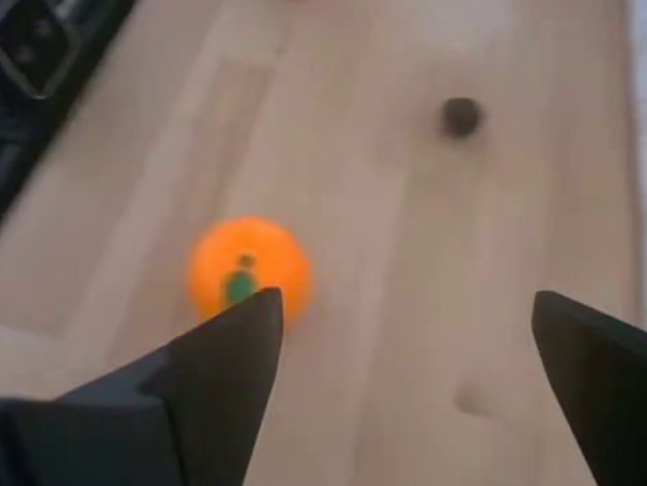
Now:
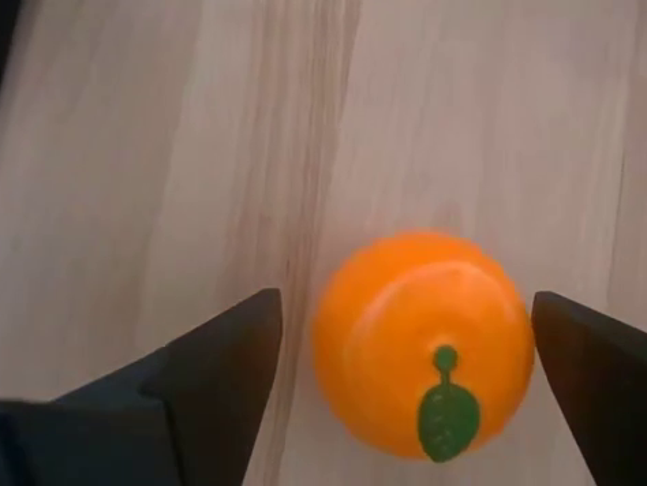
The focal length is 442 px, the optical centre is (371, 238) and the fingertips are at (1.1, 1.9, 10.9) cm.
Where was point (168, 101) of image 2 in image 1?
[140, 161]
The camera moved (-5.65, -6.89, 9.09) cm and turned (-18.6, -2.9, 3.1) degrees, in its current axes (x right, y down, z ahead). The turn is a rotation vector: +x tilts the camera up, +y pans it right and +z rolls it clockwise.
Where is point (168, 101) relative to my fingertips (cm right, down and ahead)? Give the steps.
In image 1: (140, 161)
Lens distortion: small
With the camera's turn undone = (140, 161) rotated by (18.6, 2.9, -3.1) degrees = (136, 17)
Parallax in y = 17 - 101 = -84 px
Pixels from centre = 17 - 238 = -221 px
Depth = (focal length × move down - pixels from centre × move ahead) / parallax = (442 × (-6.89) - (-221) × 9.09) / (-84) = (-3045.38 - (-2008.89)) / (-84) = -1036.49 / (-84) = 12.3 cm
Right of the camera = (x - centre x) × depth / focal length = (168 - 371) × 12.3 / 442 = -5.6 cm
Down from the camera = (y - centre y) × depth / focal length = (101 - 238) × 12.3 / 442 = -3.8 cm
From the fingertips = (right, down, depth) - fingertips = (-5.6, -3.8, 12.3) - (1.1, 1.9, 10.9) = (-6.7, -5.7, 1.4) cm
Between the fingers? no
